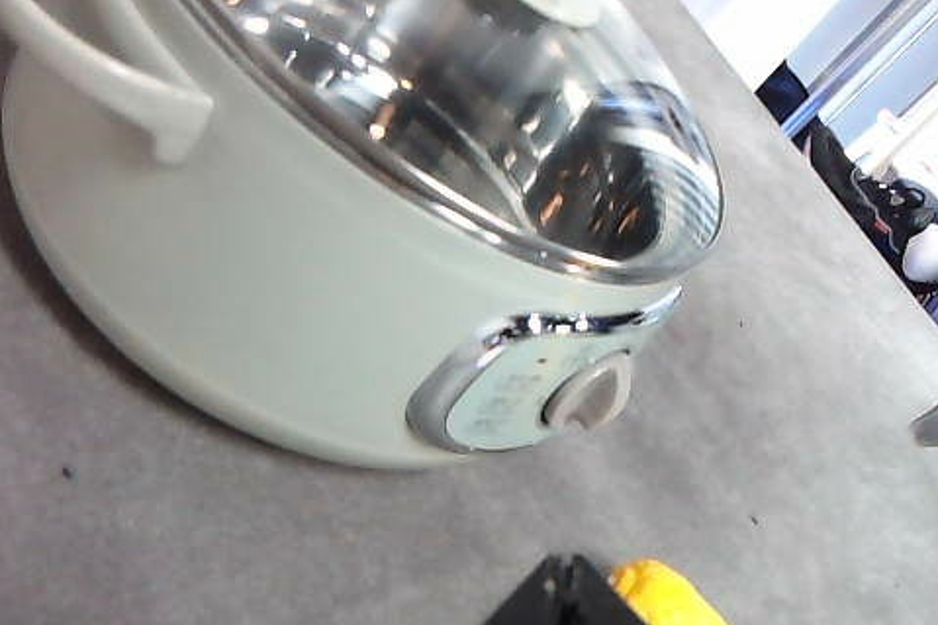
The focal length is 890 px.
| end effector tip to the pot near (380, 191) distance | 5.6 inches |
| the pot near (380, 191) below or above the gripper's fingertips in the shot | above |
